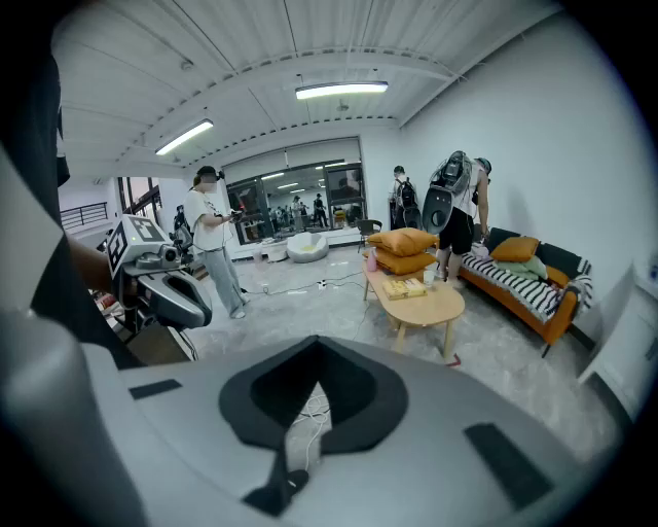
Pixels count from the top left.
Point (445, 267) lies at a distance from the book at (404, 290) of about 1.17 metres.
From point (266, 273) to point (412, 221) it is 2.90 metres.
Measured from the camera, the book at (404, 290) is 0.86 metres away.
